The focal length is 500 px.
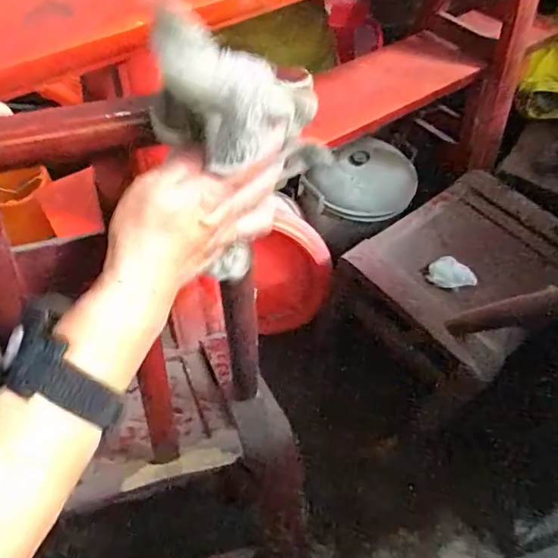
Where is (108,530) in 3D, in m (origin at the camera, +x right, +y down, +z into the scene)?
(-0.305, 0.435, 0.922)

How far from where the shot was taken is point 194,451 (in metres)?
0.58

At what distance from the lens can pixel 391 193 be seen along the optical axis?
40.85 inches

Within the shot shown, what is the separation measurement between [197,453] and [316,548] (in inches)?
18.61

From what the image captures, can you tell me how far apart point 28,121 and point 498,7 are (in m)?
0.86

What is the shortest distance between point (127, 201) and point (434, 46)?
79.4 cm

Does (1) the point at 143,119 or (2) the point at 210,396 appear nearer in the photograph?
(1) the point at 143,119

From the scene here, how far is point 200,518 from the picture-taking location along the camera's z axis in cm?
96.9

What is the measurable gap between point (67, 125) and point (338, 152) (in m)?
0.84

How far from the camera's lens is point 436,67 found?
852 mm

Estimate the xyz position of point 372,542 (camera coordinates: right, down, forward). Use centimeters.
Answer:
(15.0, 43.4, 94.2)

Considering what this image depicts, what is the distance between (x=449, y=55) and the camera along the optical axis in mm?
875

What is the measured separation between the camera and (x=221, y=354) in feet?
2.41

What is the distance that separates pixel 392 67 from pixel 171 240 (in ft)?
2.30

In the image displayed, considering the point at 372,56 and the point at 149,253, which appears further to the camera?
the point at 372,56

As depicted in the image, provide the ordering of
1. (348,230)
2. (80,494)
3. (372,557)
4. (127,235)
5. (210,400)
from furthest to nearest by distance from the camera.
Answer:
(348,230) > (372,557) > (210,400) > (80,494) > (127,235)

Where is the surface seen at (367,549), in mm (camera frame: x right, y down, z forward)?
(141, 442, 937)

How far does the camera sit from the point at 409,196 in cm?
102.6

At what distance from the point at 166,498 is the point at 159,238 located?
810 millimetres

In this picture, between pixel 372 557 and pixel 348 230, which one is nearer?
pixel 372 557

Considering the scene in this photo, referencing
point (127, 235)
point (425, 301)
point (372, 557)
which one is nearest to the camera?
point (127, 235)

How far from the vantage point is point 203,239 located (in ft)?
1.03

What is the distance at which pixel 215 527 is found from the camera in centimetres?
96.5
